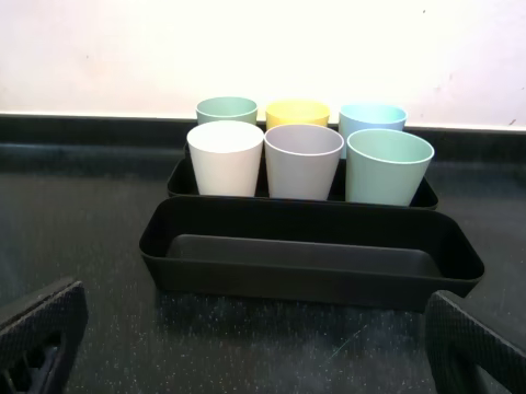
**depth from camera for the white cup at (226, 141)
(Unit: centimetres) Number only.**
41.5

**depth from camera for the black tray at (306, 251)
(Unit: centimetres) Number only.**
35.1

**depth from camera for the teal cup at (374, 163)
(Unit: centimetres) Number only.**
34.3

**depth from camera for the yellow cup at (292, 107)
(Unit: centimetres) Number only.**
50.8

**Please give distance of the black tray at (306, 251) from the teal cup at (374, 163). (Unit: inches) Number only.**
4.2

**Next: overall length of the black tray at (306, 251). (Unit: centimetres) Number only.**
28.0

